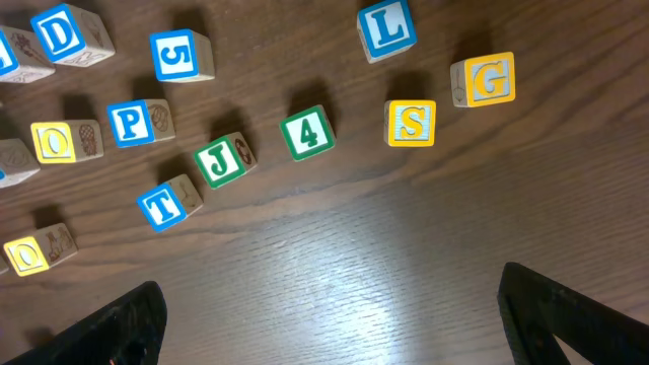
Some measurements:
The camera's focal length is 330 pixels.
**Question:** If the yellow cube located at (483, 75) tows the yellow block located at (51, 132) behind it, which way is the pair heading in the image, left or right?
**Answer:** right

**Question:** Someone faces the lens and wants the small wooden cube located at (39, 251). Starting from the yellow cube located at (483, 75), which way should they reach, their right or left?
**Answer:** right

